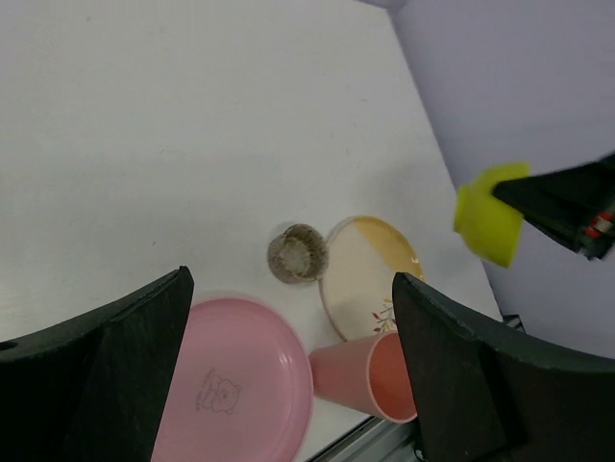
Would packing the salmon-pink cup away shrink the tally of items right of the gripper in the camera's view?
Yes.
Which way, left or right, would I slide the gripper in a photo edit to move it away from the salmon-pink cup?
Left.
